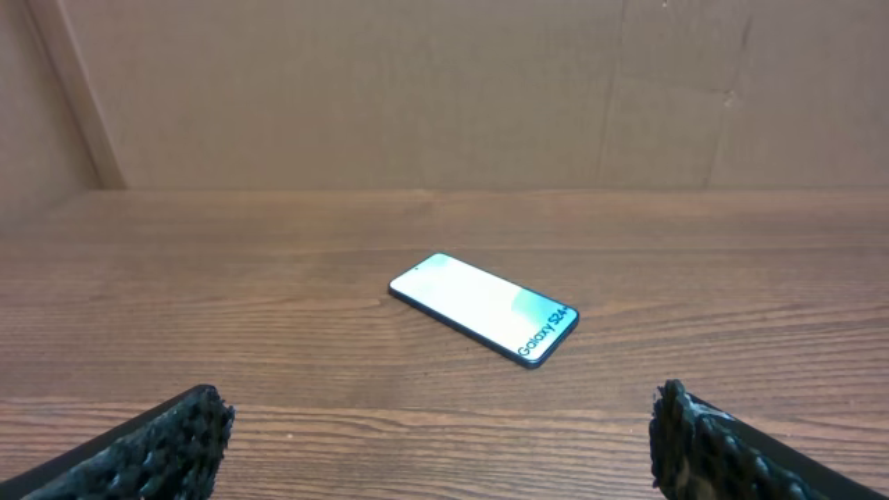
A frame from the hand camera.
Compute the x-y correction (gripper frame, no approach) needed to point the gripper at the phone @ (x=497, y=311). Right by 0.044 m / down by 0.140 m
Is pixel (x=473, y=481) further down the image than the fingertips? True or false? True
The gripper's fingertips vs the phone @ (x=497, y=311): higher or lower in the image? Lower
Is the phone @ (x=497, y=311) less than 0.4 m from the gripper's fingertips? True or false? True
